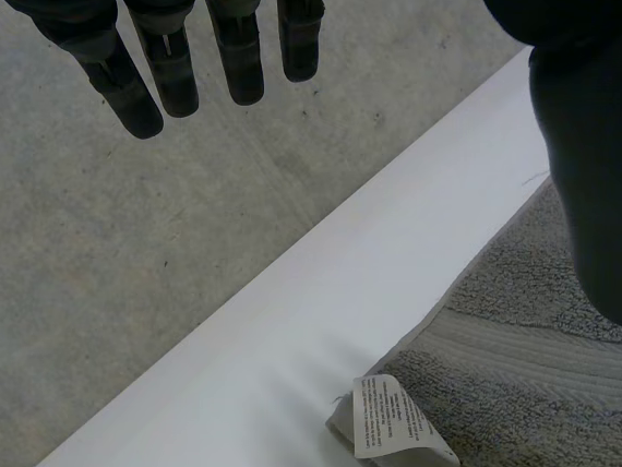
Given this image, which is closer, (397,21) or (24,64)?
(24,64)

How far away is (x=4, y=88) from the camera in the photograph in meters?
0.52

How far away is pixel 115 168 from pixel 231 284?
22.6cm

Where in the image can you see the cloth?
(530,382)

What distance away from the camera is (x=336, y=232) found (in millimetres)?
591

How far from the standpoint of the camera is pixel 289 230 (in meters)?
0.68

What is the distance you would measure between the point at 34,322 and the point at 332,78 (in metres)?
0.55

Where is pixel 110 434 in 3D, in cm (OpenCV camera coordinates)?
(-22.5, 22.6, 47.2)

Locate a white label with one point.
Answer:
[395, 416]

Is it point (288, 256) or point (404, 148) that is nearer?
point (288, 256)

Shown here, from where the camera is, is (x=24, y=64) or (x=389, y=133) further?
(x=389, y=133)

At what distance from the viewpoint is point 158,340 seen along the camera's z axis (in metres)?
0.60

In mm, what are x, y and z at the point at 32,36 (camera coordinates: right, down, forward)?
(-342, -242, 530)

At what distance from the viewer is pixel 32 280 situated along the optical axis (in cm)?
53.4

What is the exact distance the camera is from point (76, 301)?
0.56m

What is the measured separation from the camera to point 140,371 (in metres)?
0.59

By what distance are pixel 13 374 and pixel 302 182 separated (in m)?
0.47

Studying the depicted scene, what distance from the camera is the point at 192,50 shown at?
0.61m

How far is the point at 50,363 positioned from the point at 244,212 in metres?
0.33
